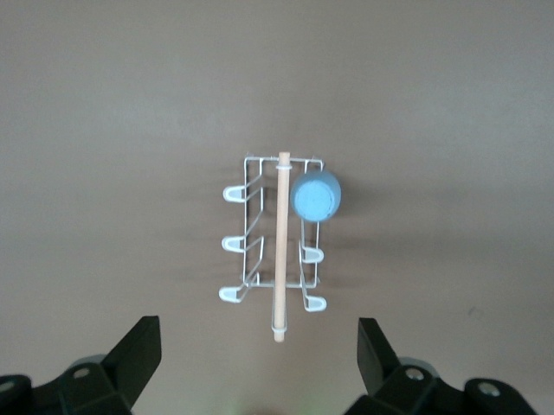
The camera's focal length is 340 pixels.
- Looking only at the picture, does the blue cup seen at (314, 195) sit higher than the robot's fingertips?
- yes
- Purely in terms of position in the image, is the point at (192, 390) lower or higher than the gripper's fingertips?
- lower
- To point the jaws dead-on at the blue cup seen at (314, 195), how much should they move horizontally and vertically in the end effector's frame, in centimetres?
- 5.4 centimetres to the right, then 5.8 centimetres up
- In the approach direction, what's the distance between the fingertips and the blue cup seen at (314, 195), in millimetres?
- 269 millimetres
